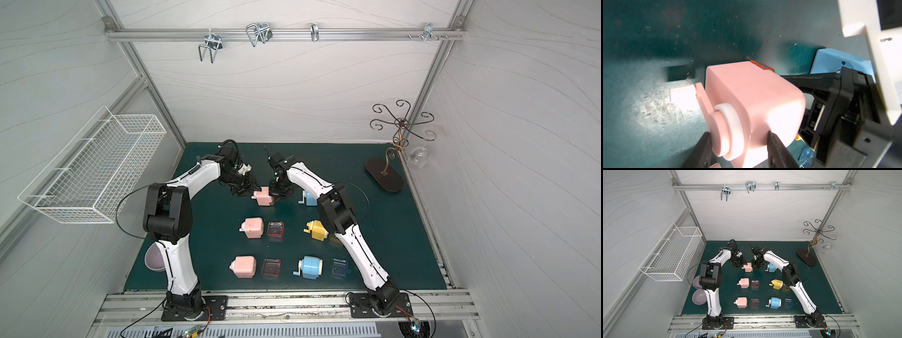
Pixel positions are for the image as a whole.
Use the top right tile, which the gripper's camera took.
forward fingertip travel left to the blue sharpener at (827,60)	14.0 centimeters
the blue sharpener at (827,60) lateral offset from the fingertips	right: 14.3 centimeters
